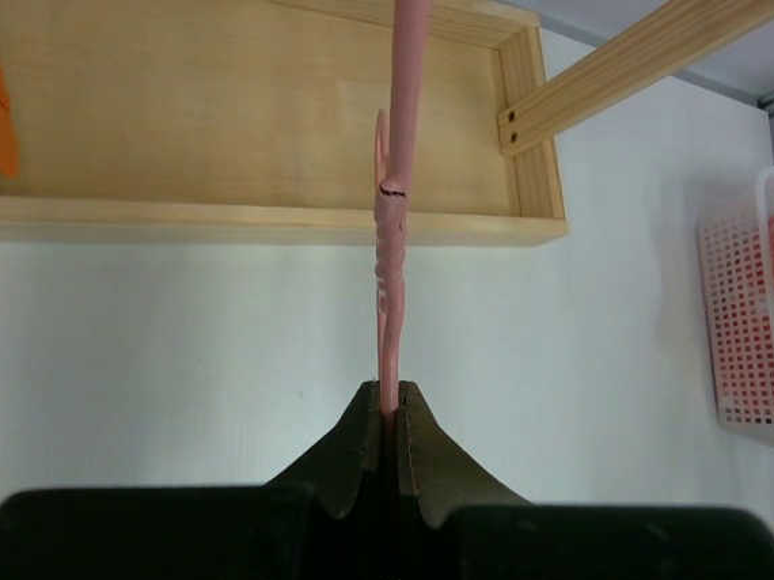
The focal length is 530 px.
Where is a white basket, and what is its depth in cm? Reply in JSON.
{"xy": [754, 397], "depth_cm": 60.7}
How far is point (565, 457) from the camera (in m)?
0.55
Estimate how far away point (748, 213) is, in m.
0.61
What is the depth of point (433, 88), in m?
0.53
